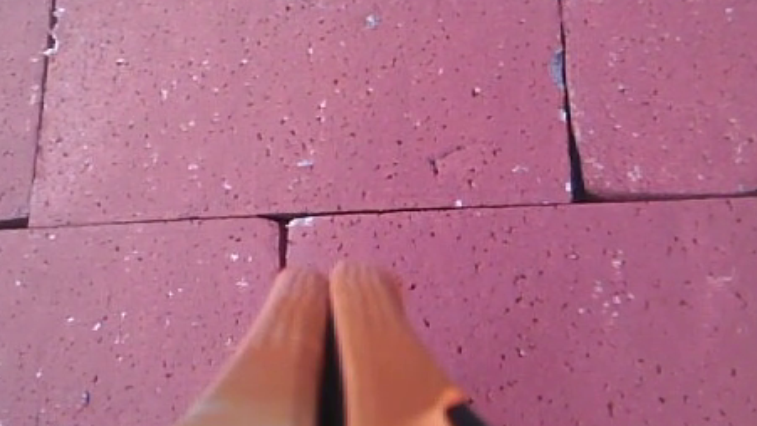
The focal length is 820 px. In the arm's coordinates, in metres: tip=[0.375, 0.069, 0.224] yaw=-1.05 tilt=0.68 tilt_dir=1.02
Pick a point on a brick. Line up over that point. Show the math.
Brick: pixel (668, 353)
Going straight down, the gripper lands at: (516, 316)
Error right in the picture ≈ 0.049 m
Error up in the picture ≈ -0.011 m
Picture right, in the arm's axes = (cos(yaw), sin(yaw)) = (cos(-1.05), sin(-1.05)) = (0.498, -0.867)
Picture up, in the arm's axes = (-sin(yaw), cos(yaw)) = (0.867, 0.498)
Move = error right × picture right + error up × picture up = 0.049 × (0.498, -0.867) + (-0.011) × (0.867, 0.498) = (0.015, -0.048) m
Target = tip + move = (0.375, 0.069) + (0.015, -0.048) = (0.390, 0.021) m
Distance to move = √(0.015² + (-0.048)²) = 0.050 m
Lined up already (within 0.02 m)? 0.050 ≥ 0.02, so no
